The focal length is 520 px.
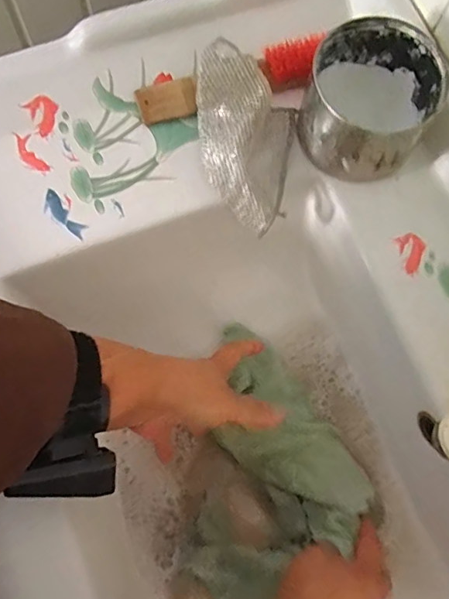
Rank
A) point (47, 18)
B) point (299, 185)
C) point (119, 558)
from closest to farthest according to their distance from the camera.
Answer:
1. point (119, 558)
2. point (299, 185)
3. point (47, 18)

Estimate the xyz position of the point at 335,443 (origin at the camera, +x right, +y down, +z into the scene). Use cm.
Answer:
(10.4, 13.5, 47.9)

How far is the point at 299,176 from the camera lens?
451 mm

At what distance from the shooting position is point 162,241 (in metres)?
0.430

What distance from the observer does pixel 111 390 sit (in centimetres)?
32.2

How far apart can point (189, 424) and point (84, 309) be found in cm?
14.7

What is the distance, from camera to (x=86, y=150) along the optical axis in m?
0.440

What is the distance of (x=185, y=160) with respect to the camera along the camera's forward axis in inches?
17.24

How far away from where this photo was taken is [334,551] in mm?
400

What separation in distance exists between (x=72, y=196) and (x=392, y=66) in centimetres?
28.7

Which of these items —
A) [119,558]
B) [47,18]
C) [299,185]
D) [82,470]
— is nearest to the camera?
[82,470]

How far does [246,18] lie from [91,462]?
39.5 centimetres

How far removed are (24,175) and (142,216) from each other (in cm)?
10.4

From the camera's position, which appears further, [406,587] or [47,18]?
[47,18]

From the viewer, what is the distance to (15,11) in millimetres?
531

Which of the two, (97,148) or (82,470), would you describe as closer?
(82,470)

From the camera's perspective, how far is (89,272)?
0.420m

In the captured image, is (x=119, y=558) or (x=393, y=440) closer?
(x=119, y=558)

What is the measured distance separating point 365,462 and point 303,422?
0.233 feet

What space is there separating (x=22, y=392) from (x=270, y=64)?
34.1cm

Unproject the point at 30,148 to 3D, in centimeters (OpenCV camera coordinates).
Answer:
(-16.3, -12.7, 43.8)

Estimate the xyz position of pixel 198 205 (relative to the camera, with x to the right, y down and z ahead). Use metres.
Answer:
(-0.022, -0.078, 0.430)

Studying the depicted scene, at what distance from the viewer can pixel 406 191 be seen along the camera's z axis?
0.442 metres
